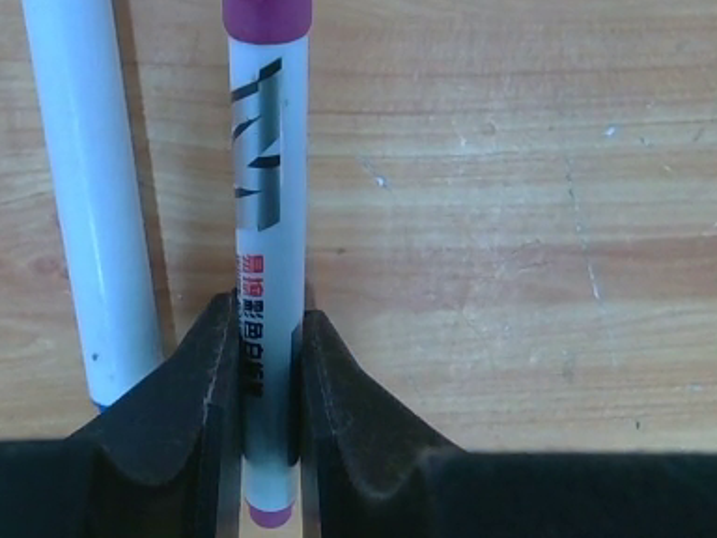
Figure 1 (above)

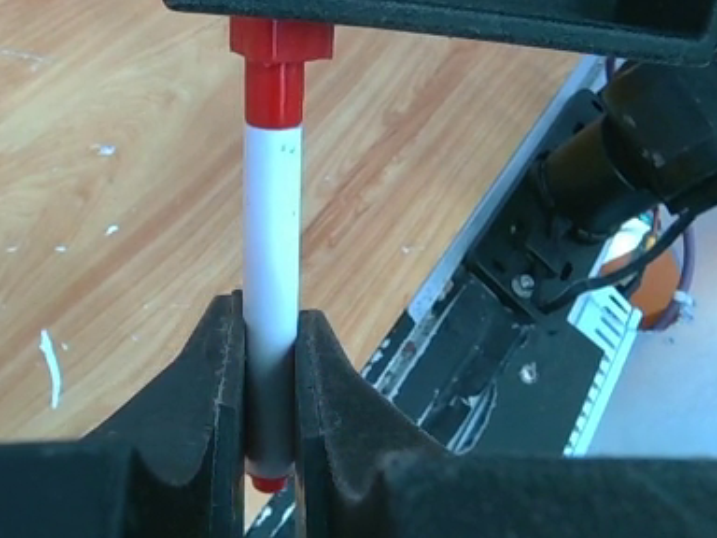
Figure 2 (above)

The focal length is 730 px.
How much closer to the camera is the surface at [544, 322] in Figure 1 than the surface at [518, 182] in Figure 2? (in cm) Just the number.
31.6

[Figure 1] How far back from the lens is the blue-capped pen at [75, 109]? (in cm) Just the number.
11.9

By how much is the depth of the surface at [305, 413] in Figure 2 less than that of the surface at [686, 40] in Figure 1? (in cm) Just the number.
5.1

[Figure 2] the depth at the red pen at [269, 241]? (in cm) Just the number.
11.6

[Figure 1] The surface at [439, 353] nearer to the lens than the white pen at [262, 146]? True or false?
false

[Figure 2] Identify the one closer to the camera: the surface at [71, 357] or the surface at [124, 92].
surface at [71, 357]

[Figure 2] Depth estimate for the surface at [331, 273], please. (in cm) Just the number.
38.8

